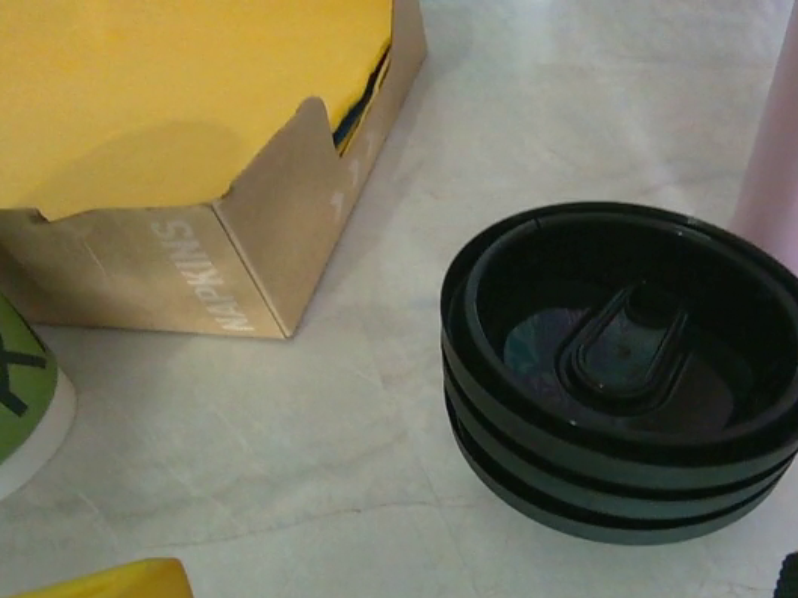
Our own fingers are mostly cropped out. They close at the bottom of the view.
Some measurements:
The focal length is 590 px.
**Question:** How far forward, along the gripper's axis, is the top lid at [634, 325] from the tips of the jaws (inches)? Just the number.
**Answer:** 3.0

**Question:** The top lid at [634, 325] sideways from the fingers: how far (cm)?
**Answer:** right by 3.9

